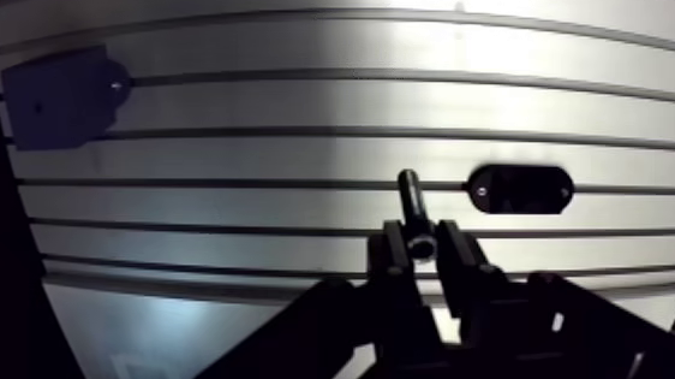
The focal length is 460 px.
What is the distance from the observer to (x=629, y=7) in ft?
1.058

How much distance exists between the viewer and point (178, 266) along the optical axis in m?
0.468

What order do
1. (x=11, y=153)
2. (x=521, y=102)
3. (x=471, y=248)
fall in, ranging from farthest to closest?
(x=11, y=153), (x=521, y=102), (x=471, y=248)

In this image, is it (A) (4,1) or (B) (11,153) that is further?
(B) (11,153)

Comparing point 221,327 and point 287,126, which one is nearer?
point 287,126

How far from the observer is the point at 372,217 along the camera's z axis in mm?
425

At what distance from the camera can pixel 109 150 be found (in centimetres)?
41.1

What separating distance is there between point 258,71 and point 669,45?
384 mm

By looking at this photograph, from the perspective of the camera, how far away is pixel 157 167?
0.416 m

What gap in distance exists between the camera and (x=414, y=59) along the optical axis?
361mm

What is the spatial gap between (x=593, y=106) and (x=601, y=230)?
139 millimetres

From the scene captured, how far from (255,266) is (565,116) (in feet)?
1.084

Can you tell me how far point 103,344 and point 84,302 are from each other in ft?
0.231

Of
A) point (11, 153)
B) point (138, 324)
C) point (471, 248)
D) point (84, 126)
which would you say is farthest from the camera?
point (138, 324)

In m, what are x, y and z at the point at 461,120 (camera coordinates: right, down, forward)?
(0.106, -0.058, 0.380)

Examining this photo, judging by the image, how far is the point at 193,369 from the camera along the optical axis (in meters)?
0.521

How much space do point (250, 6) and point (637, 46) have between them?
1.116 ft

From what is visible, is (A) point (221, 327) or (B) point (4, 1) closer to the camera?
(B) point (4, 1)

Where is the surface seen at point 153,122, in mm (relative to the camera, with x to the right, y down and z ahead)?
(-168, -62, 395)

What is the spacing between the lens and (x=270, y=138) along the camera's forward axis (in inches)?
15.65

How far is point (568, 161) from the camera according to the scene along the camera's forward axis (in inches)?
15.36

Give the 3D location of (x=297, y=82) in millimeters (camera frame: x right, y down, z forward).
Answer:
(-33, -88, 375)

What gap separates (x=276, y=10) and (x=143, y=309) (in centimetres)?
35.5
